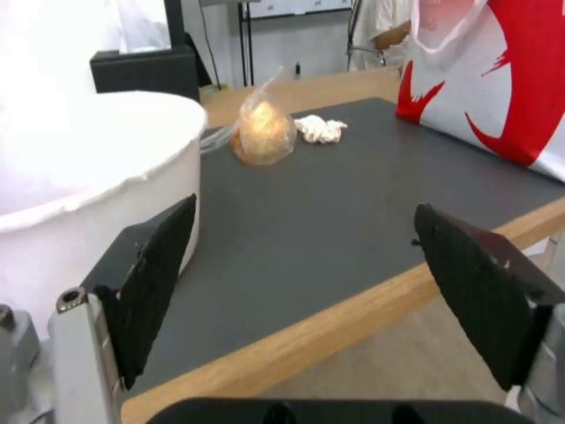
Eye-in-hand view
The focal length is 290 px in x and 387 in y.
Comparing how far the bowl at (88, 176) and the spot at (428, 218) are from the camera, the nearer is the spot at (428, 218).
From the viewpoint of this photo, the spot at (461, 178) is 0.368 metres away.
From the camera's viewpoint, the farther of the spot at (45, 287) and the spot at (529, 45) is the spot at (529, 45).
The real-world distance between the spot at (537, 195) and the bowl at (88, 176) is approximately 0.517 metres.
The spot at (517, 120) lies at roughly 0.356 metres from the camera.
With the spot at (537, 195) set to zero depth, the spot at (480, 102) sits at 0.053 metres.
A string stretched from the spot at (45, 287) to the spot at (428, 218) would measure 0.210 metres.
